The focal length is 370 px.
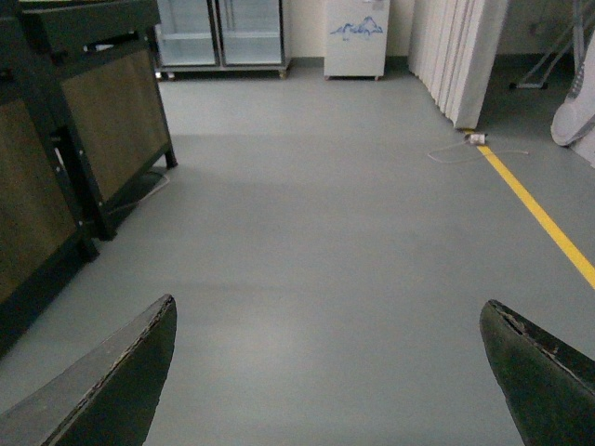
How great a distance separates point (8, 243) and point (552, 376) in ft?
3.888

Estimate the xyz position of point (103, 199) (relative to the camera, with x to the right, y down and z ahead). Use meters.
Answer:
(-0.680, -0.099, 1.290)

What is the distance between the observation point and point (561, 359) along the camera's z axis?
0.074 m

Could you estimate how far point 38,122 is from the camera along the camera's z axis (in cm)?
103.2

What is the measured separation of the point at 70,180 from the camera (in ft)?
3.897

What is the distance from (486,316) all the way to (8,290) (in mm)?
1179

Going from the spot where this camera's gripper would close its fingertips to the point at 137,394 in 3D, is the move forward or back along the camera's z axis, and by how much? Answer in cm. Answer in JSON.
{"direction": "back", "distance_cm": 2.2}

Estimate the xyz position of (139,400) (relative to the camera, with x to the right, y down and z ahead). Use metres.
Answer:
(-0.035, 0.038, 0.080)

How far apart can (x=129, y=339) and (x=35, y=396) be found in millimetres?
18

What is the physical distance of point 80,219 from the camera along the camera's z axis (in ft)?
3.950

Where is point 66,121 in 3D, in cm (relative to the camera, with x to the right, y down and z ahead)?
(-70.8, -32.6, 112.2)

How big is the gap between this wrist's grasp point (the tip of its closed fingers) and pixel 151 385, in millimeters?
47

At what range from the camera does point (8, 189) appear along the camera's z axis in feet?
3.131

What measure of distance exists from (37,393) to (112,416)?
0.014 meters

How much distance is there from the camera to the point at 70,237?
1174mm

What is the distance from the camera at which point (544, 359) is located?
0.077 meters

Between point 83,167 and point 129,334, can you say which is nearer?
point 129,334

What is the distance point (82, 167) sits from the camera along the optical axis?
1177 mm

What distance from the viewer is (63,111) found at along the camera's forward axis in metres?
1.111

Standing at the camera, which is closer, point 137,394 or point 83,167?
point 137,394

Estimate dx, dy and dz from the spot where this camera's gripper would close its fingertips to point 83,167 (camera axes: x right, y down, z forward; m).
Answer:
(-0.698, -0.215, 1.081)

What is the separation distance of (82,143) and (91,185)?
0.448 ft

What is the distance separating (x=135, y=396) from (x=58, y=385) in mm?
17
